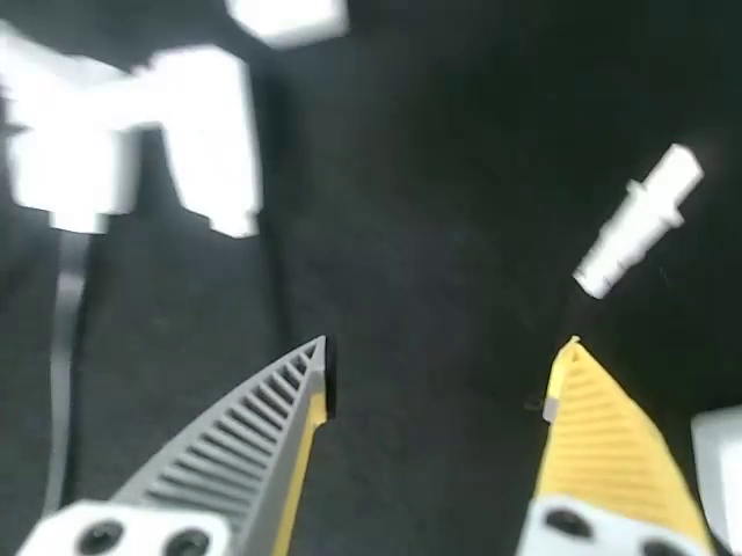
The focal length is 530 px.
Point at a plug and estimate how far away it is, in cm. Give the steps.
Location: (638, 221)
Edges: (574, 278), (698, 163)
Span in pixels = sqrt((698 - 574)^2 + (278 - 163)^2) = 169 px
Actual span ≈ 5.5 cm
Distance from the camera = focal length * actual span / span in pixels = 530 * 5.5 / 169 = 17.2 cm
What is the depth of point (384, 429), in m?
0.20
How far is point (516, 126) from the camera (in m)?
0.18
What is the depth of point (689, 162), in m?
0.17
